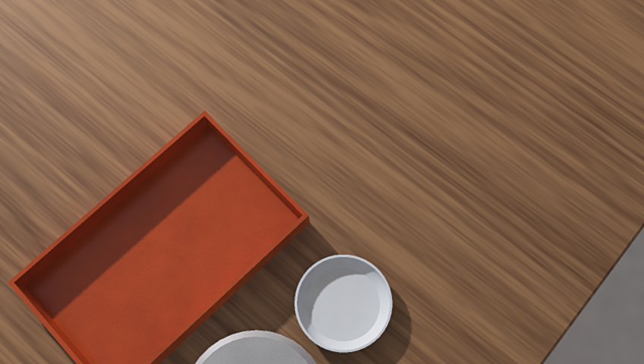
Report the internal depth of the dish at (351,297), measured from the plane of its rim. around 7 mm
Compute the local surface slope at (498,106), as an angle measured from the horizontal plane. around 0°
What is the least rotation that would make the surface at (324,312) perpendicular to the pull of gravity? around 0°
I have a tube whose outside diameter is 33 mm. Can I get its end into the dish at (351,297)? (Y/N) Y
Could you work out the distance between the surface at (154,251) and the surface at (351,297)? around 131 mm
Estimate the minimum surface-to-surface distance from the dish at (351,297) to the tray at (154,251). around 23 mm
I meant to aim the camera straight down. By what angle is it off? around 16°
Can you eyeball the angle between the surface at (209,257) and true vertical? around 90°
